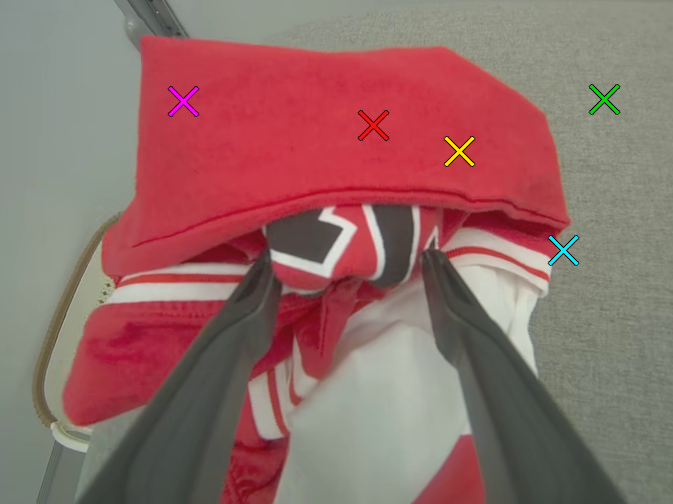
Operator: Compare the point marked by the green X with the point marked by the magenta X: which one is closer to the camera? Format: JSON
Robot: {"estimate": "point marked by the magenta X"}
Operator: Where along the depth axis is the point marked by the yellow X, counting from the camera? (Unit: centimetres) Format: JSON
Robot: {"estimate_cm": 10.0}
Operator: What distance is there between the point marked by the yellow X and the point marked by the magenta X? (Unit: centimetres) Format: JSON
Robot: {"estimate_cm": 8.4}
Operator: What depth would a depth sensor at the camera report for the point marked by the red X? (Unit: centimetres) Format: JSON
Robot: {"estimate_cm": 9.7}
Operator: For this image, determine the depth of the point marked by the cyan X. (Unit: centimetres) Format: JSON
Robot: {"estimate_cm": 16.7}
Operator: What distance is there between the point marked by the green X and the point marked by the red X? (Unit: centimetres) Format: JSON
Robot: {"estimate_cm": 19.3}
